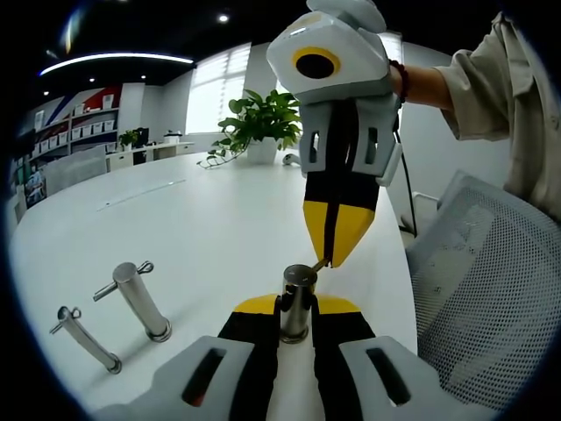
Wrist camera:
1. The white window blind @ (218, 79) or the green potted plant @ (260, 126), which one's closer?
green potted plant
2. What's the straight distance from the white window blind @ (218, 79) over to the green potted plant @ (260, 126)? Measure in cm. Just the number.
327.6
